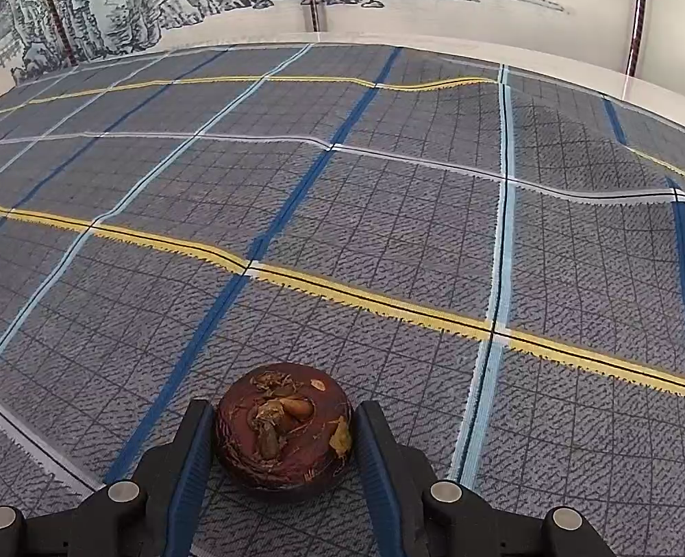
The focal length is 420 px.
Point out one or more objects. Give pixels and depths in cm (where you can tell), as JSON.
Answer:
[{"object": "checked tablecloth", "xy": [417, 193], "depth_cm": 21.1}, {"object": "brown water chestnut", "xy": [283, 440]}]

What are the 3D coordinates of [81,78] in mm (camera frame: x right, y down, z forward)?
(-356, -294, 467)

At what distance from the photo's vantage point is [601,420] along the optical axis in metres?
0.12

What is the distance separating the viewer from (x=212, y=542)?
0.10 meters

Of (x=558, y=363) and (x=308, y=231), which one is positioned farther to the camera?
(x=308, y=231)

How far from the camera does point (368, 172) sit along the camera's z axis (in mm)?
226

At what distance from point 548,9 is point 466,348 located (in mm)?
571

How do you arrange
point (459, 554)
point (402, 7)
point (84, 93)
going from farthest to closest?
point (402, 7)
point (84, 93)
point (459, 554)

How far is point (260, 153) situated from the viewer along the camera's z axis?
246 mm

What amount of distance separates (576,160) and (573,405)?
15.3cm

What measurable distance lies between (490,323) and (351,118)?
18.1 cm

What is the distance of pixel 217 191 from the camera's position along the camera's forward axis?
0.22 meters

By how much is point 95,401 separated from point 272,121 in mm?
218

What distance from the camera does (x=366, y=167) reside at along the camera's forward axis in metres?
0.23

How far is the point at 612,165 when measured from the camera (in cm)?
20.0

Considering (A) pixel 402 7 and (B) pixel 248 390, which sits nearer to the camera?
(B) pixel 248 390

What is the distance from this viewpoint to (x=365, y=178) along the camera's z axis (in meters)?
0.22

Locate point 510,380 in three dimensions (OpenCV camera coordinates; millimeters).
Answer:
(60, 34, 137)
